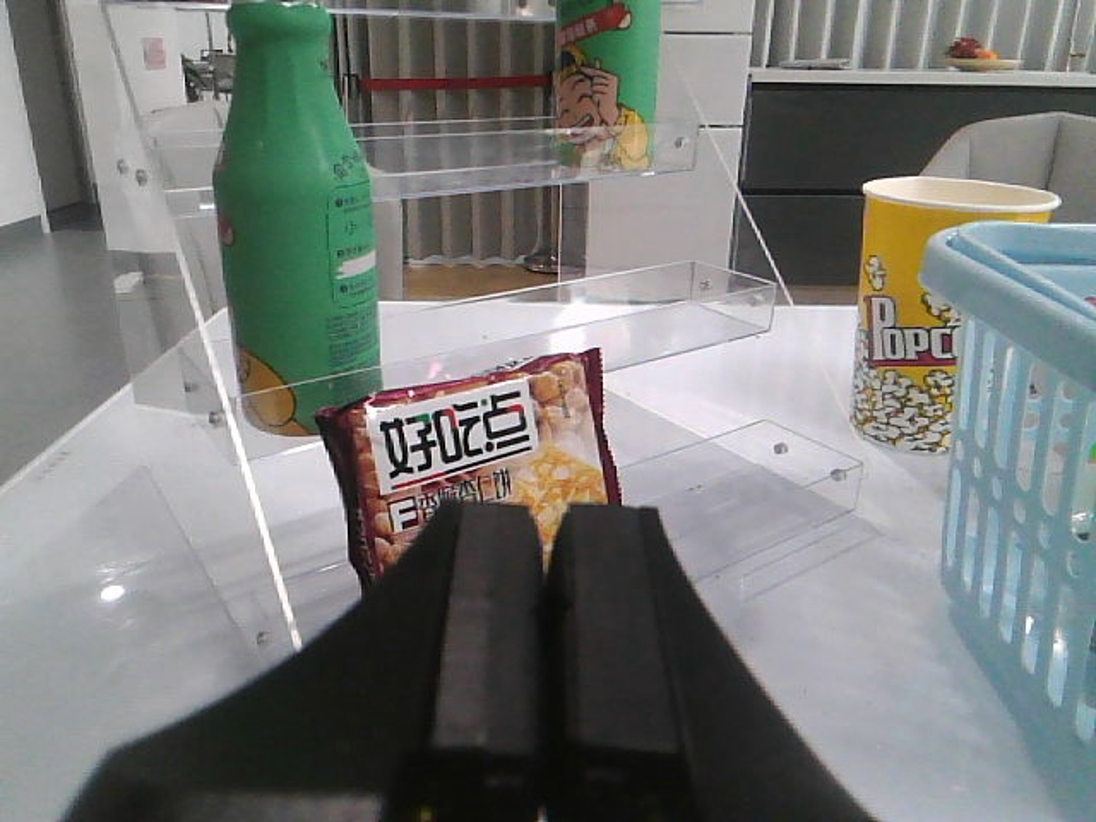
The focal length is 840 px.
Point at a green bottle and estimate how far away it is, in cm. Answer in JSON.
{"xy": [303, 206], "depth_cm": 34.6}
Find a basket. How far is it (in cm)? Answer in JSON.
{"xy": [1028, 464], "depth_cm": 33.6}
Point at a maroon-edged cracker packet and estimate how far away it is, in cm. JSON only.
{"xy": [471, 464], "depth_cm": 37.0}
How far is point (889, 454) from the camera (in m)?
0.595
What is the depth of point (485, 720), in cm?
7.1
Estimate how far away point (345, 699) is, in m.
0.070
